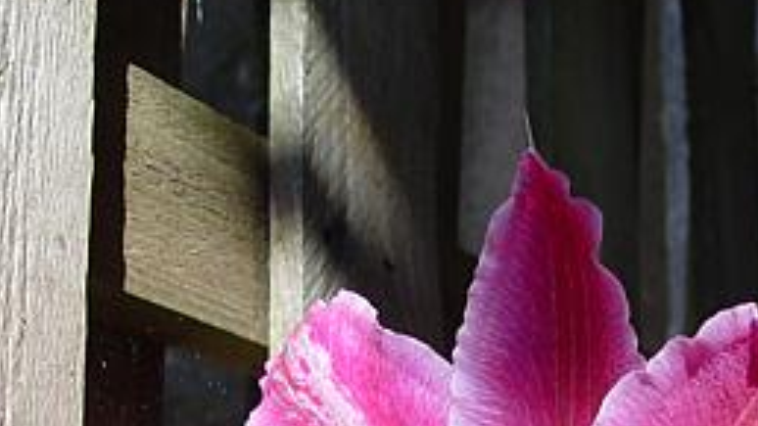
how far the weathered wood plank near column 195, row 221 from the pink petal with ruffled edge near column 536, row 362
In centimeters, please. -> Around 7.9 cm, point to point.
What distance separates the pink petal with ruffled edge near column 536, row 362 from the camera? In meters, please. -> Depth: 0.441 m.
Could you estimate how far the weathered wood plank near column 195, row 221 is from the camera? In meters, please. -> It's 0.488 m away.
